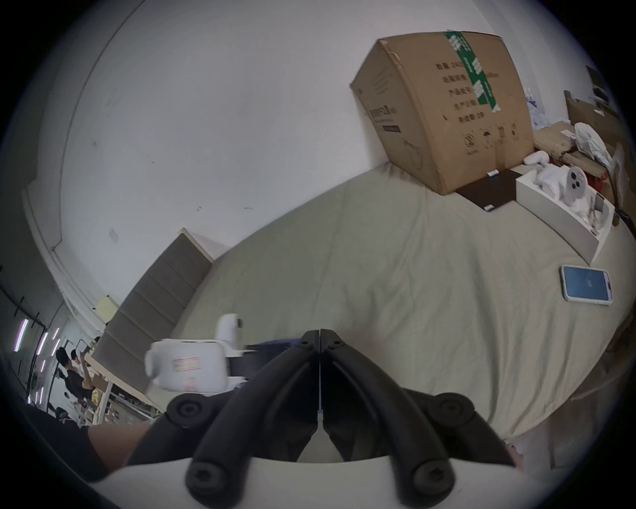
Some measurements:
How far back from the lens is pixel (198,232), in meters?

1.303m.

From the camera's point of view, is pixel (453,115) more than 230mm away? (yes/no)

Yes.

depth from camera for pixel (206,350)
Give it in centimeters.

17.2cm.

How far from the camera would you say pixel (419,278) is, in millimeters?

345mm.

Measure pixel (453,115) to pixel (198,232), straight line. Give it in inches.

65.2in.

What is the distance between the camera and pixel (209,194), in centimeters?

111.9cm.

